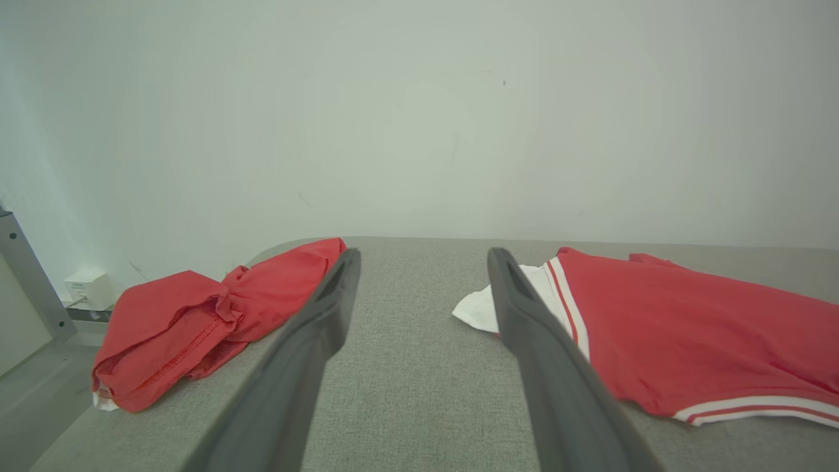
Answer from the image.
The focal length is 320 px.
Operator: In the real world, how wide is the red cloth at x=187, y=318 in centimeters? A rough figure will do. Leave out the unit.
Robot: 9
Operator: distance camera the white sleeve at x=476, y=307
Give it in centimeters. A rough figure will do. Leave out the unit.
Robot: 32
